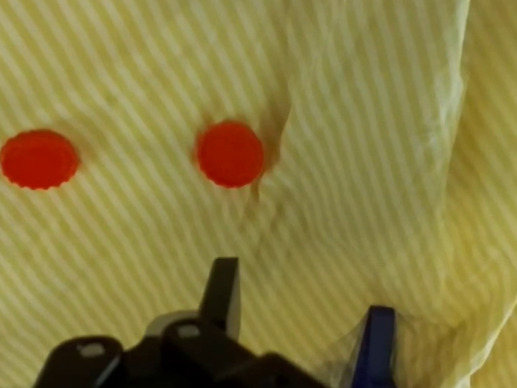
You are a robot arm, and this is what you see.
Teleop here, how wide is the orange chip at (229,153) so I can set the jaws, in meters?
~0.031 m

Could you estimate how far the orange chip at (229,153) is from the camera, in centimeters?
~24.9 cm

